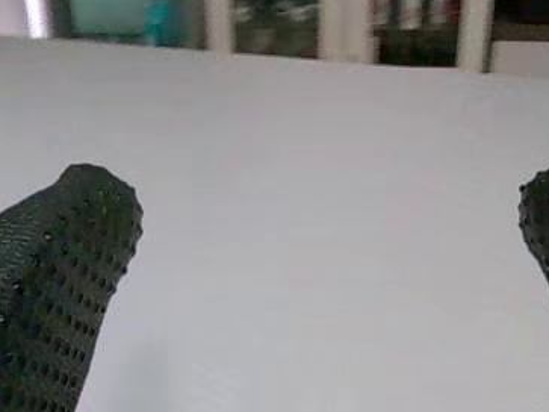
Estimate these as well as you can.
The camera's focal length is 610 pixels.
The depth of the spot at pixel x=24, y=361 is 7 cm.
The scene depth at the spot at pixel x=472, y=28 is 120 cm.
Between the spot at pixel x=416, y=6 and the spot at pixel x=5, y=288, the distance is 130 cm.
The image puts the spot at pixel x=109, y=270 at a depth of 10 cm.
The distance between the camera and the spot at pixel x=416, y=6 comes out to 125 cm.
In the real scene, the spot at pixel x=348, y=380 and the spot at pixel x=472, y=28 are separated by 107 cm, point to point.
